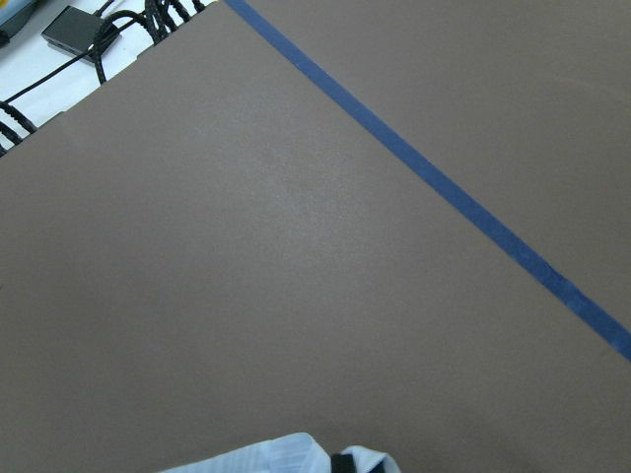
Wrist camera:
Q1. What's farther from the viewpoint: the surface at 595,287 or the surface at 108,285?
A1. surface at 108,285

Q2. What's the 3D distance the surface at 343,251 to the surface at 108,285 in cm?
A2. 12.7

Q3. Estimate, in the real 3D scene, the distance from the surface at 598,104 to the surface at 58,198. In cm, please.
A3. 30.8

